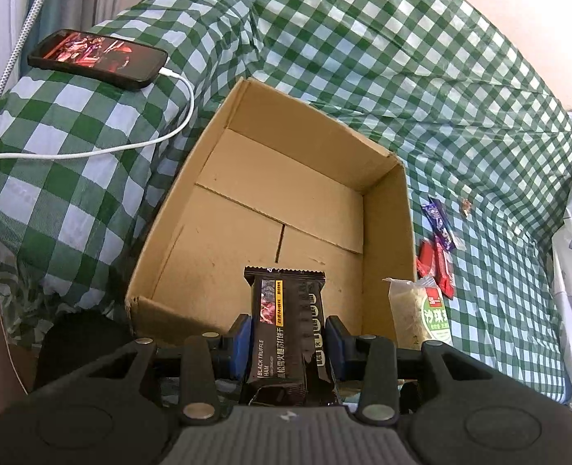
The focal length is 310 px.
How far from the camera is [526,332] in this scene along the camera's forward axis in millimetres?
619

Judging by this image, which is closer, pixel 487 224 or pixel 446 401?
pixel 446 401

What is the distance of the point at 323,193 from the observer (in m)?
0.491

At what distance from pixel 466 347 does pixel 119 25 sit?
790mm

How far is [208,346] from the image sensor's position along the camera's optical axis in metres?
0.090

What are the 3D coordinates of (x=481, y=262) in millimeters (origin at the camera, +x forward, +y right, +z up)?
(663, 502, -70)

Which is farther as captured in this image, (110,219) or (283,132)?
(283,132)

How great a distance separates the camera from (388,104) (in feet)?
2.120

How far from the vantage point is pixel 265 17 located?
549mm

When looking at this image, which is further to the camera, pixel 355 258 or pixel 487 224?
pixel 487 224

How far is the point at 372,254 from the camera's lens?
0.437m

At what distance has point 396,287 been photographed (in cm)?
23.1

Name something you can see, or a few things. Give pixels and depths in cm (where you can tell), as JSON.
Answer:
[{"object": "white cable", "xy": [135, 146]}, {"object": "phone", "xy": [98, 58], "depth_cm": 23.7}, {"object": "open cardboard box", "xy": [385, 237], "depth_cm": 42.4}, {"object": "black cracker packet", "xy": [285, 323], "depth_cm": 13.1}]

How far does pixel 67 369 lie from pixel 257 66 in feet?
2.136

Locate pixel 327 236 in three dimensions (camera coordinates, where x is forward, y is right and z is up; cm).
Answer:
(44.8, 6.0, -0.6)

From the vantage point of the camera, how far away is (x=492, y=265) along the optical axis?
0.676 metres

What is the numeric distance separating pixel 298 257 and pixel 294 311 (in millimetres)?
273

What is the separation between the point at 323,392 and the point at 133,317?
0.180 metres
